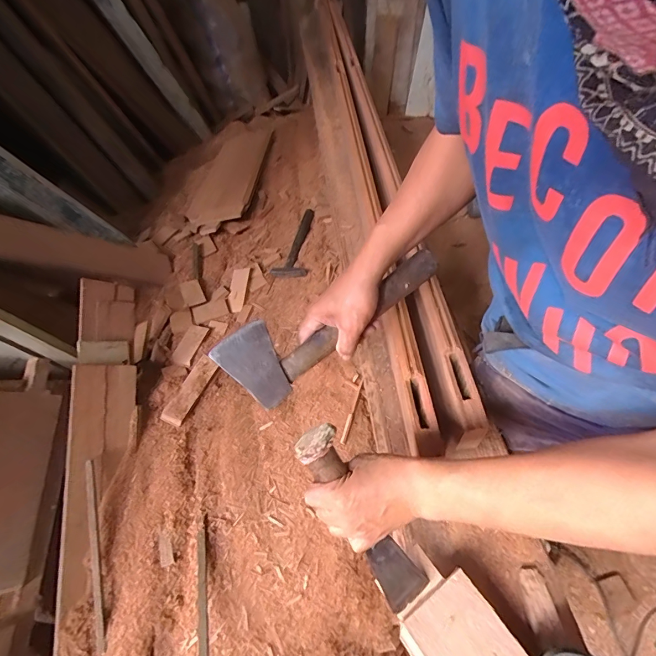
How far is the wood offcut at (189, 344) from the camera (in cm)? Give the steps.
Opposite edges: (199, 325), (177, 366)
Actual size parallel to the image plane ≈ 10.3 cm
Apparent size = sqrt((199 - 177)^2 + (366 - 325)^2) = 47 px
Focal length ≈ 380 px
Depth = focal length * actual size / apparent size = 380 * 10.3 / 47 = 83.3 cm
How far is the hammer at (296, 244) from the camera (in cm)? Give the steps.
Opposite edges: (314, 211), (275, 276)
Actual size parallel to the image plane ≈ 21.1 cm
Apparent size = sqrt((314 - 275)^2 + (276 - 211)^2) = 76 px
Depth = focal length * actual size / apparent size = 380 * 21.1 / 76 = 105.5 cm
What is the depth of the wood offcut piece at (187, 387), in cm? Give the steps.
Opposite edges: (210, 359), (167, 423)
Actual size parallel to the image plane ≈ 16.2 cm
Apparent size = sqrt((210 - 167)^2 + (423 - 359)^2) = 77 px
Depth = focal length * actual size / apparent size = 380 * 16.2 / 77 = 79.9 cm
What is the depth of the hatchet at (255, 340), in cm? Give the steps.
Opposite edges: (250, 394), (424, 249)
Actual size parallel to the image plane ≈ 30.9 cm
Apparent size = sqrt((424 - 250)^2 + (394 - 249)^2) = 226 px
Depth = focal length * actual size / apparent size = 380 * 30.9 / 226 = 52.0 cm
